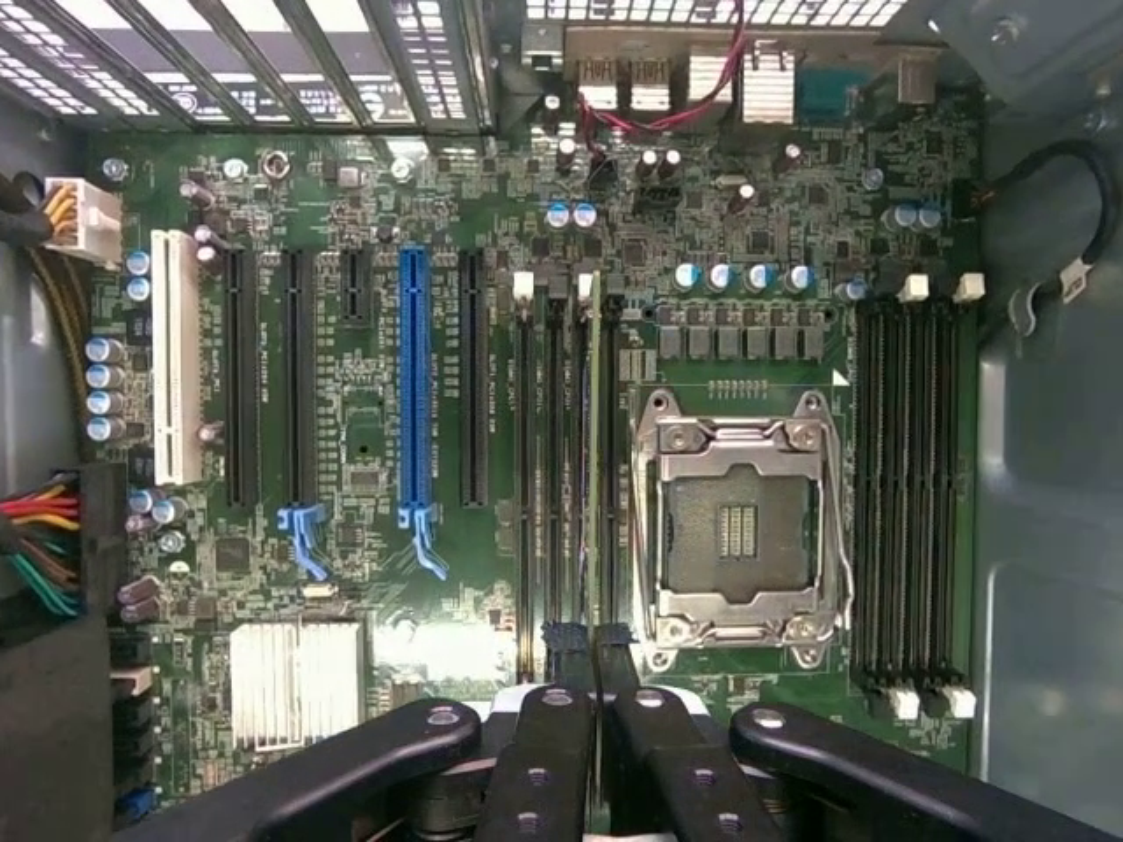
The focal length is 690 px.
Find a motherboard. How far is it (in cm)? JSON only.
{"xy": [453, 407], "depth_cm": 25.1}
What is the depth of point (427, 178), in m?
0.248
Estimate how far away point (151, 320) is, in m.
0.243
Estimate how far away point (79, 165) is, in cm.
24.2
